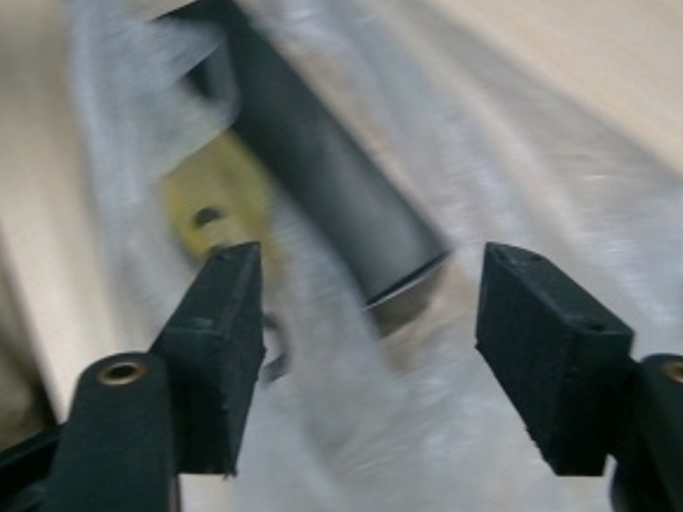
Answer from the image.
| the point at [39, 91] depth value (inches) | 11.8 |
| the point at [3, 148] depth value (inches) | 11.1 |
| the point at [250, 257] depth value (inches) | 3.8 |
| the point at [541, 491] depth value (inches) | 8.3 |
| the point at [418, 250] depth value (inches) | 8.1 |
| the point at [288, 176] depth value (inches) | 8.7 |
